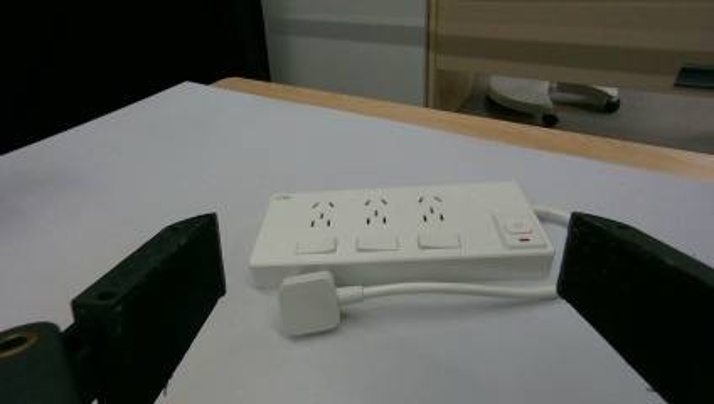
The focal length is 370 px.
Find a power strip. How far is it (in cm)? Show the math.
Position in the image: (452, 233)
Endpoints: (257, 243), (541, 229)
Size in pixels = √((541 - 257)² + (243 - 229)²) = 284 px
True size ≈ 20.9 cm
Depth = focal length × true size / size in pixels = 370 × 20.9 / 284 = 27.2 cm
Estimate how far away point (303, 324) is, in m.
0.232
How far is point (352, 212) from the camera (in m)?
0.295
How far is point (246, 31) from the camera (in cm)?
121.6
